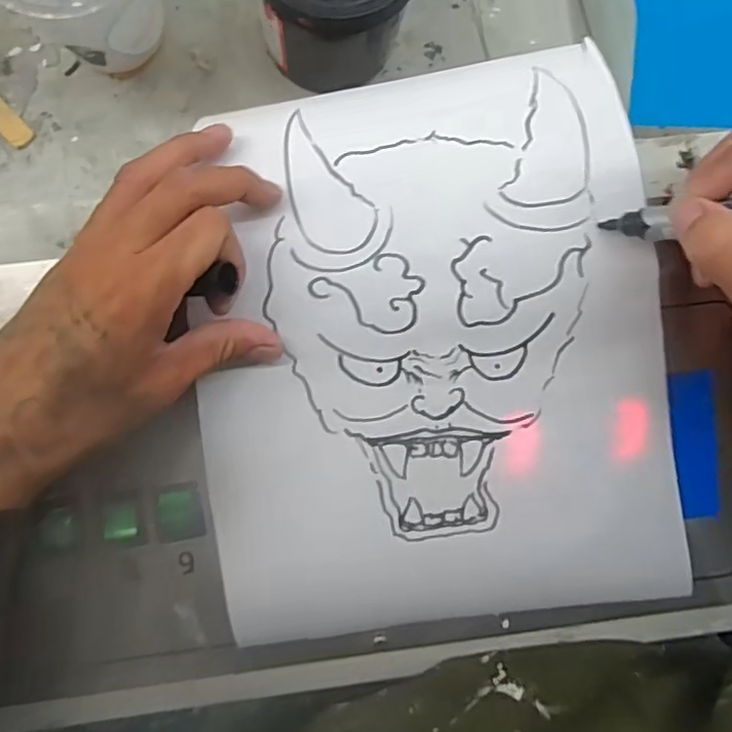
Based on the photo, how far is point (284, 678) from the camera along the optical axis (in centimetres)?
39.4

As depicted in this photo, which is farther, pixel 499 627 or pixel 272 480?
pixel 499 627

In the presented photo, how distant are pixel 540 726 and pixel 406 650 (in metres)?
0.087

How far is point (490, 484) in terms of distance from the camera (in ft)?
1.172

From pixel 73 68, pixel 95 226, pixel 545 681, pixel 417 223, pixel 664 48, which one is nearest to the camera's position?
pixel 95 226

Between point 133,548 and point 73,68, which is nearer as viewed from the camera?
point 133,548

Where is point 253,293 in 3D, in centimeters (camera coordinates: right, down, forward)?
(-5.9, -4.0, 31.8)

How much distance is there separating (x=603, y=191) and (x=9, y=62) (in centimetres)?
47.4

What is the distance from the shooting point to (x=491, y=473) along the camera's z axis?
0.356m

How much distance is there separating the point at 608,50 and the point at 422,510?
58.0cm

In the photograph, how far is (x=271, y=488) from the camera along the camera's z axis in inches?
13.69

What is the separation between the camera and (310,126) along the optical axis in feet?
1.069

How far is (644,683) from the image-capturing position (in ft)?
1.202

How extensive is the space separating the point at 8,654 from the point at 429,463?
23.3 cm

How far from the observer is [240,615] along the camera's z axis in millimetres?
356

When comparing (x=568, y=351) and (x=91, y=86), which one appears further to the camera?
(x=91, y=86)

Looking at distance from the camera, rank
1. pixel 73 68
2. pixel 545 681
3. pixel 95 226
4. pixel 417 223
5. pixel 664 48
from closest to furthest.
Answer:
pixel 95 226 < pixel 417 223 < pixel 545 681 < pixel 73 68 < pixel 664 48

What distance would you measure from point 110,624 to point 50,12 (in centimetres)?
35.2

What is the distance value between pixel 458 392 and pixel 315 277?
98mm

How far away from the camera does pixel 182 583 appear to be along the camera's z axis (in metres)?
0.356

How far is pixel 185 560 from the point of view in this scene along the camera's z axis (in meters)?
0.355

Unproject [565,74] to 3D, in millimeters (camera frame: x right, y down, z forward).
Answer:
(114, -169, 342)

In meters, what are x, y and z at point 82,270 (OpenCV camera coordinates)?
(-0.121, -0.042, 0.255)
